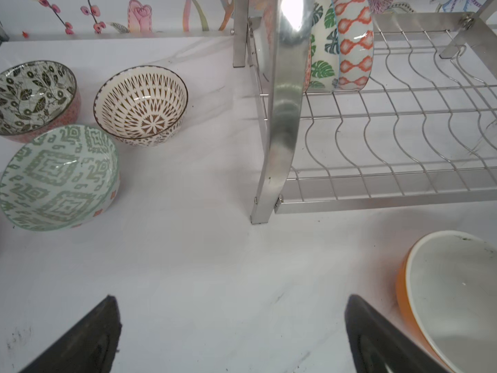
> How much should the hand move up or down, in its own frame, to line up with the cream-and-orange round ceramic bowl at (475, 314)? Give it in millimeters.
142 millimetres down
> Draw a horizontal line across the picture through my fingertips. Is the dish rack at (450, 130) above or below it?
above
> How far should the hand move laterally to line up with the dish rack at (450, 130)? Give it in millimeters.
326 millimetres right
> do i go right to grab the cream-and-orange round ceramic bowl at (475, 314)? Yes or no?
yes
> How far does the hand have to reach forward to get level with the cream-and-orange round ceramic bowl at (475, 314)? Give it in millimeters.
93 millimetres
